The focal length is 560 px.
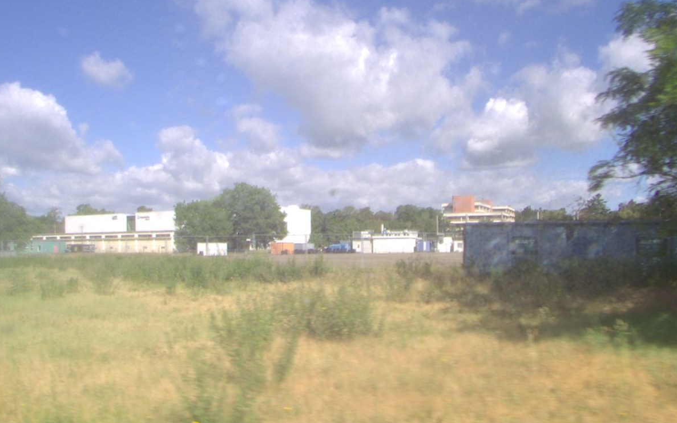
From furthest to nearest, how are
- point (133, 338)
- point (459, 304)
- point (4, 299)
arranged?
1. point (4, 299)
2. point (459, 304)
3. point (133, 338)

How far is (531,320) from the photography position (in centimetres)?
947

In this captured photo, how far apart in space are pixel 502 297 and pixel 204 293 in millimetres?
8296

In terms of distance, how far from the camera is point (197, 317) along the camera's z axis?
35.9ft

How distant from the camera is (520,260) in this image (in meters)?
16.1

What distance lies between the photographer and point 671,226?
12.1m

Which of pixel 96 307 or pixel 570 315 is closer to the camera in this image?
pixel 570 315

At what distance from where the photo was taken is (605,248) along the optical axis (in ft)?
50.6

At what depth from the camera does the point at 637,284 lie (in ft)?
41.3

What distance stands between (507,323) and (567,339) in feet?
5.99

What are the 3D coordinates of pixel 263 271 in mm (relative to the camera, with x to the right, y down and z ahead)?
(-2387, 1830, 17490)

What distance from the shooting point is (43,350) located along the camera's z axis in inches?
280

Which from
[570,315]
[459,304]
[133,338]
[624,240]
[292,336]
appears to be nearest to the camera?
[292,336]

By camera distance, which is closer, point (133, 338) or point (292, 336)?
point (292, 336)

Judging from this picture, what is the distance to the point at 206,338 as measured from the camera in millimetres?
8850

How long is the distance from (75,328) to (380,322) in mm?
5462

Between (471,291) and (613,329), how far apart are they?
20.5 ft

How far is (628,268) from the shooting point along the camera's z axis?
42.7 feet

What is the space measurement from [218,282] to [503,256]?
8614 millimetres

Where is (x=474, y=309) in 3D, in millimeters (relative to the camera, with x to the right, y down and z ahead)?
(2680, 1882, 11385)

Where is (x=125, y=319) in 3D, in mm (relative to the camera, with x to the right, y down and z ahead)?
(-4233, 2068, 10693)

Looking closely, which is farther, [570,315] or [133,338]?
[570,315]

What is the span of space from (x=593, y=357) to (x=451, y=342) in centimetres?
196
